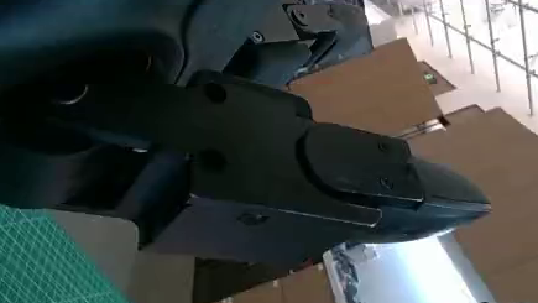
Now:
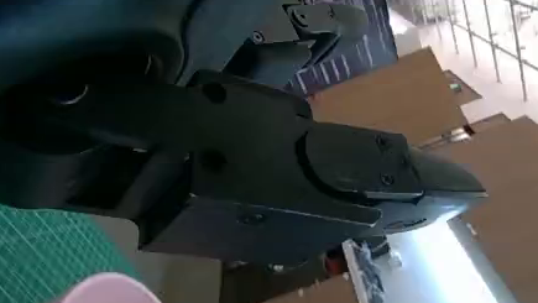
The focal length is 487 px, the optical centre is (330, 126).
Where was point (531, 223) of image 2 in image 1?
[503, 212]
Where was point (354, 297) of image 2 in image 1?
[328, 287]
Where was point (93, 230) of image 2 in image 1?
[49, 224]
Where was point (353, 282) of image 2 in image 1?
[327, 272]
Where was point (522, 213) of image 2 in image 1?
[494, 203]
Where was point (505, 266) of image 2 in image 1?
[477, 255]
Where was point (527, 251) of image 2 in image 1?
[499, 240]
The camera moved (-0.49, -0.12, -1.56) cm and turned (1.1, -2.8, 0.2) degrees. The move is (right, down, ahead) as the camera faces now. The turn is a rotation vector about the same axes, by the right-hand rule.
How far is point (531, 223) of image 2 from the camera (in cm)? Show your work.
Same point in image 1: (503, 212)
Lens distortion: small
With the camera's turn undone = (503, 212) rotated by (-1.1, 2.8, -0.2) degrees = (531, 223)
Parallax in x = 531 - 531 = 0 px, too small to triangulate
Depth by eye ≈ 236.3 cm
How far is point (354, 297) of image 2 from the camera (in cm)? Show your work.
Same point in image 1: (328, 287)
Lens distortion: small
With the camera's turn undone = (328, 287) rotated by (-1.1, 2.8, -0.2) degrees = (352, 298)
Parallax in x = 352 - 354 = -2 px, too small to triangulate
Depth by eye ≈ 246.1 cm
